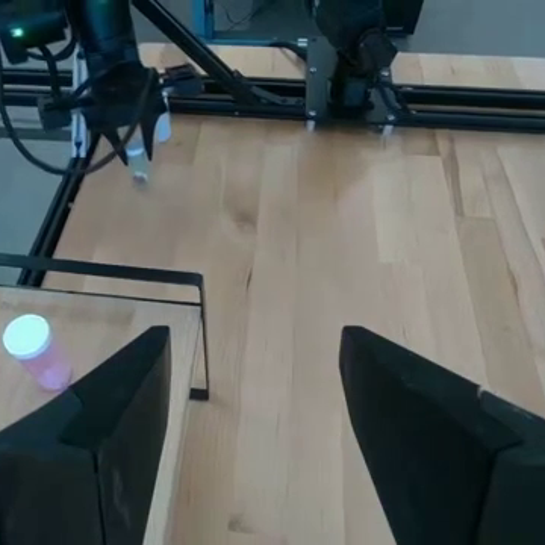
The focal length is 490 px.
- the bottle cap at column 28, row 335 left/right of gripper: Left.
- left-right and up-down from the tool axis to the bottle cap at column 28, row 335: Left 115 mm / down 81 mm.
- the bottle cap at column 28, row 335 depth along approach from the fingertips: 155 mm.
